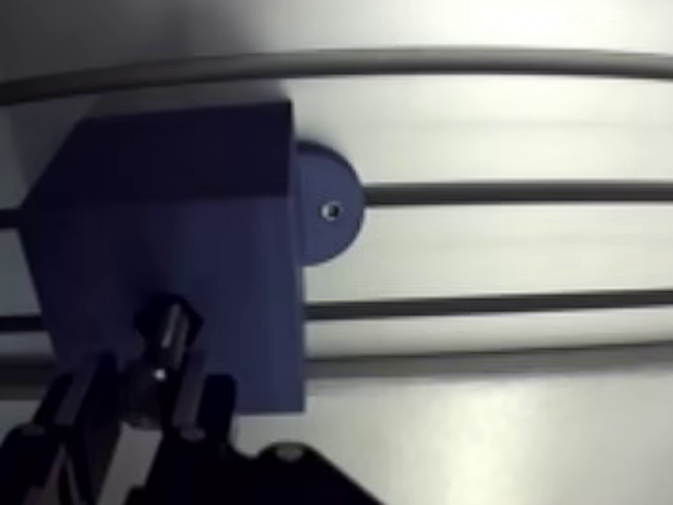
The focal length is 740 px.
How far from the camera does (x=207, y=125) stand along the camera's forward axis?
0.743 feet

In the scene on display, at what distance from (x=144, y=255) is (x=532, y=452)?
0.212 metres

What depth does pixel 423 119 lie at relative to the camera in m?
0.248

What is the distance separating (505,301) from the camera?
29.4cm

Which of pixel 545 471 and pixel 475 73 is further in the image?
pixel 545 471

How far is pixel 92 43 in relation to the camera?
0.745 feet

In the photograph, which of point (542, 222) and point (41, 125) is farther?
point (542, 222)

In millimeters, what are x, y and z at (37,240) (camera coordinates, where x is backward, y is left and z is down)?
(-187, 80, -4)

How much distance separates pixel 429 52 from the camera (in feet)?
0.794

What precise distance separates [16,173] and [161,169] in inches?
3.34

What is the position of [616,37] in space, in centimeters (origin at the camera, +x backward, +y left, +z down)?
(-23.2, -9.7, -7.5)

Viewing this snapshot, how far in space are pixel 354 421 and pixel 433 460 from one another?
1.76 inches

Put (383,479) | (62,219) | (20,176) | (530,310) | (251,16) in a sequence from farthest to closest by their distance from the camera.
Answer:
1. (383,479)
2. (530,310)
3. (20,176)
4. (251,16)
5. (62,219)

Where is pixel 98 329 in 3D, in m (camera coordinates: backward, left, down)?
(-0.202, 0.068, 0.022)

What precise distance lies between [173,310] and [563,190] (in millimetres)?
156

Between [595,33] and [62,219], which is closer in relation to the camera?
[62,219]

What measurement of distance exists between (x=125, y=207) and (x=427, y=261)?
129 millimetres

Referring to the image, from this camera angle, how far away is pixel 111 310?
199 millimetres

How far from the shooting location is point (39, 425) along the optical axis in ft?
0.430

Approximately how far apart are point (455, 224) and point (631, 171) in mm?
71

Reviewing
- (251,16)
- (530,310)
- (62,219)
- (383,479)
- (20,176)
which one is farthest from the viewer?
(383,479)

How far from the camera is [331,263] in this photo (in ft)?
0.906

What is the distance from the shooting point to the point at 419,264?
0.278 m
